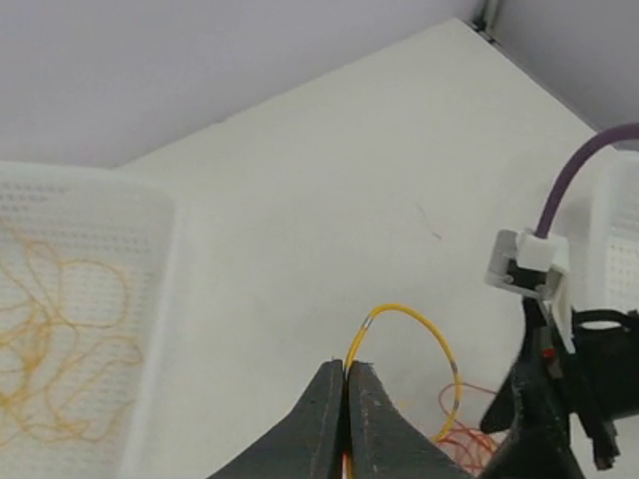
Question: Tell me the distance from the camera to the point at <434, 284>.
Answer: 679 mm

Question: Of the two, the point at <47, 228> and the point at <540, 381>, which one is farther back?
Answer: The point at <47, 228>

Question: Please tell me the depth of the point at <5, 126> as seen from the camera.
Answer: 633 mm

